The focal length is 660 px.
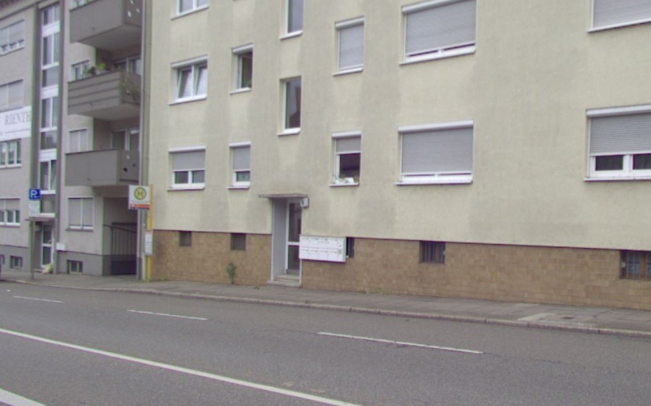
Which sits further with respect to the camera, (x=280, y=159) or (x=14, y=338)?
(x=280, y=159)

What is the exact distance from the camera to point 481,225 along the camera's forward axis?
47.0ft

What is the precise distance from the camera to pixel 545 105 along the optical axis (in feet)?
43.8

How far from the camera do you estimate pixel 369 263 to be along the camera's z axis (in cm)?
1678

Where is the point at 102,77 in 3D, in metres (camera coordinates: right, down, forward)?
(-8.03, -4.42, 25.27)

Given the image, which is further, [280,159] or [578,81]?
[280,159]

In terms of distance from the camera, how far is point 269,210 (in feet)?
64.5

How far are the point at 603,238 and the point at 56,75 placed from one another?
90.1ft

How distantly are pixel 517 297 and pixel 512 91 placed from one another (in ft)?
14.2

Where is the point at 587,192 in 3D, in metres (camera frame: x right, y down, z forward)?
(5.22, -0.22, 12.59)

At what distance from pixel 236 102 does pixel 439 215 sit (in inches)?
335

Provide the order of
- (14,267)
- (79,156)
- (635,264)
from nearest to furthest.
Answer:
(635,264), (79,156), (14,267)

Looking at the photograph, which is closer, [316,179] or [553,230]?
[553,230]

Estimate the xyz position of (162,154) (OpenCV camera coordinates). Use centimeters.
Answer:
(-563, -165, 2393)

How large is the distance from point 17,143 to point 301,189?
2061 cm

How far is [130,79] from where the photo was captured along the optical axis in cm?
2475

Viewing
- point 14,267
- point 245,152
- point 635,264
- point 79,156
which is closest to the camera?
point 635,264

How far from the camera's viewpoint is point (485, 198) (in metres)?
14.3

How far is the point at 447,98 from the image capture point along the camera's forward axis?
49.7 ft

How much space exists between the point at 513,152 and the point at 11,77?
28195mm

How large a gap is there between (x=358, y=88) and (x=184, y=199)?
8383mm

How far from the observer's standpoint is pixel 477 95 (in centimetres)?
1454

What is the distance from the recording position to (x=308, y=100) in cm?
1862
